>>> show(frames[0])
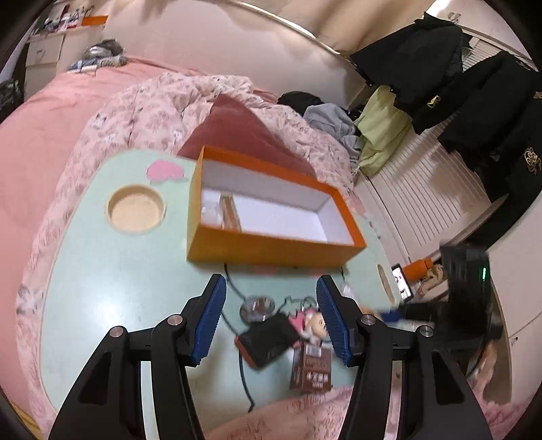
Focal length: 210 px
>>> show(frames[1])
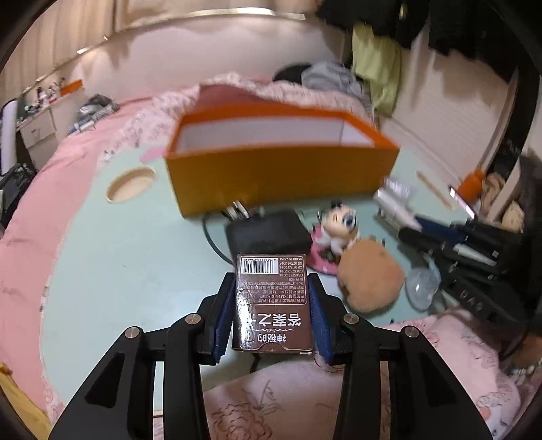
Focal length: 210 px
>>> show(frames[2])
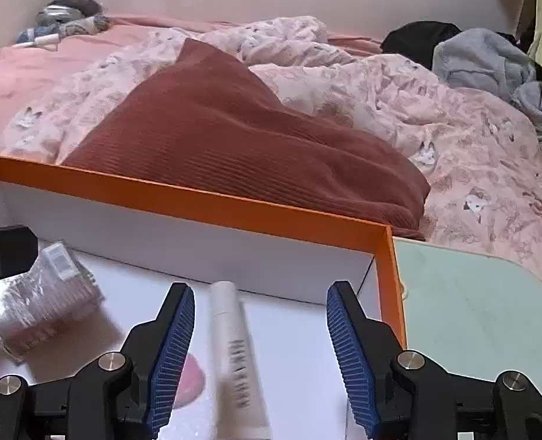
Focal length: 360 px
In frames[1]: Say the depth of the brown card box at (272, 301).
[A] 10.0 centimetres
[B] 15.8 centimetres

[A] 10.0 centimetres

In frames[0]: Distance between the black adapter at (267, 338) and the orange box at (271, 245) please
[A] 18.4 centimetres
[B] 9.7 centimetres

[B] 9.7 centimetres

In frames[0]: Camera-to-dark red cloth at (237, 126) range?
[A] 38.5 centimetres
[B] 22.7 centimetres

[A] 38.5 centimetres

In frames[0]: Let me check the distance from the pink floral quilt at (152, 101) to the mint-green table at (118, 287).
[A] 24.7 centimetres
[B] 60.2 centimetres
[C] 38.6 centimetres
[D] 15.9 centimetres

[B] 60.2 centimetres

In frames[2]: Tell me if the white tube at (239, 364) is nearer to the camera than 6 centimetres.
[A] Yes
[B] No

[B] No

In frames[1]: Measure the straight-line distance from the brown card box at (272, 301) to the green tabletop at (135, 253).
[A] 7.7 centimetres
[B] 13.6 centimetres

[B] 13.6 centimetres

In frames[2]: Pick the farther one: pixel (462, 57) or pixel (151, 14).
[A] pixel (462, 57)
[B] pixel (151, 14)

[B] pixel (151, 14)

